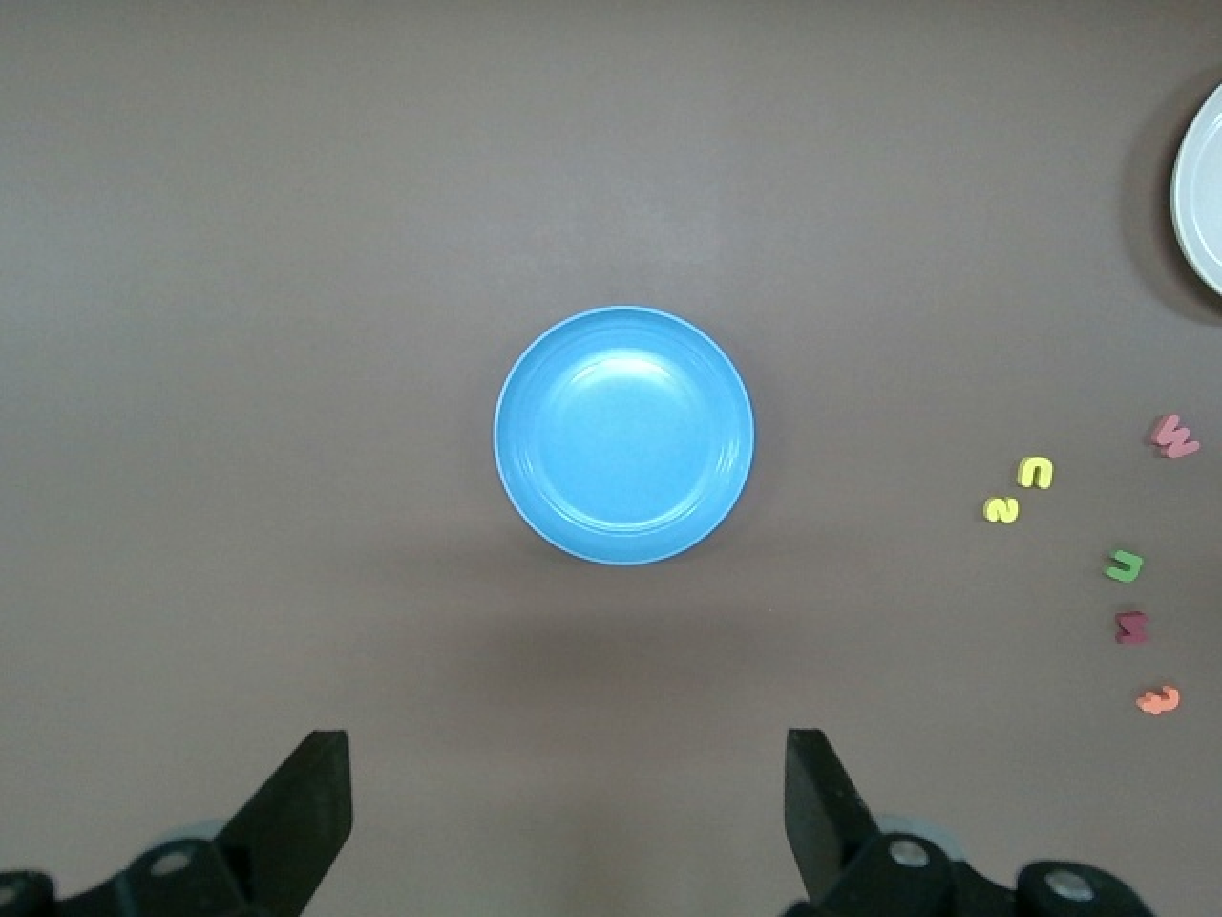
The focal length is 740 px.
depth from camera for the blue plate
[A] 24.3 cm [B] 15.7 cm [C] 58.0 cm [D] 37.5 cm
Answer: C
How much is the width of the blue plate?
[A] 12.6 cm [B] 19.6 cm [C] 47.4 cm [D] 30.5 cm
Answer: B
